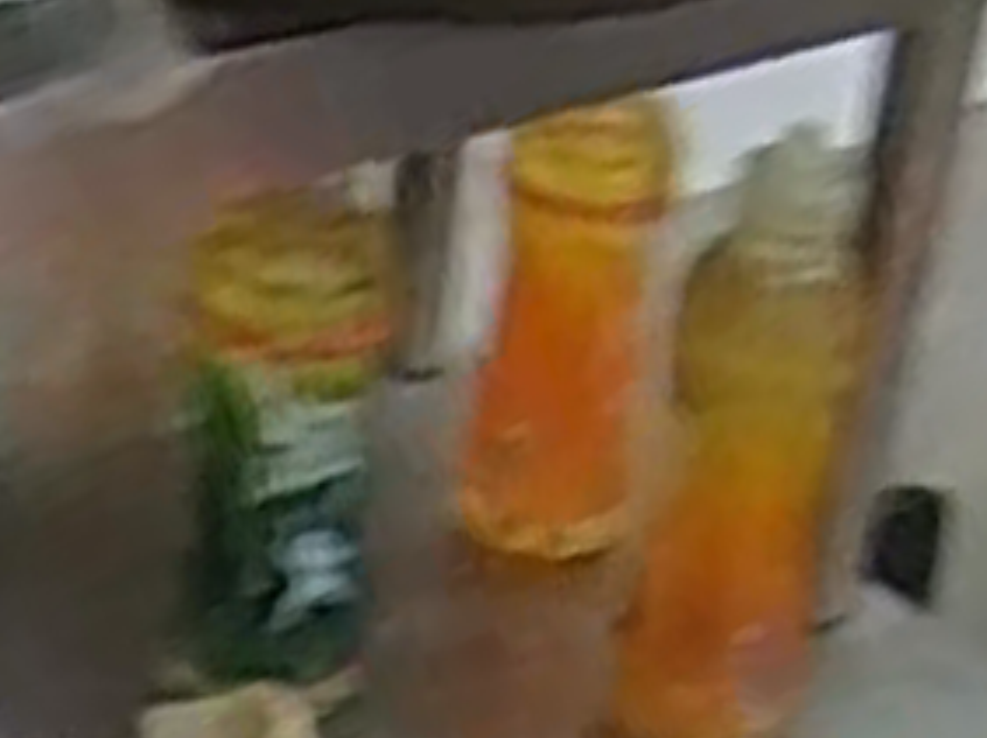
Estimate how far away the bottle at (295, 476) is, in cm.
92.5
